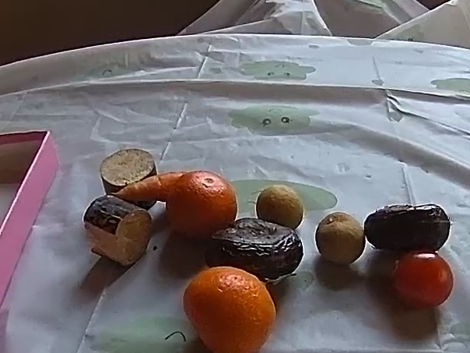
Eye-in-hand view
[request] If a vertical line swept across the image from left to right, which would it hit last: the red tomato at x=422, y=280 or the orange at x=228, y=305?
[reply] the red tomato
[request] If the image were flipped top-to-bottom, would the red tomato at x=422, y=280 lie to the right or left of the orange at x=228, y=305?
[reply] right
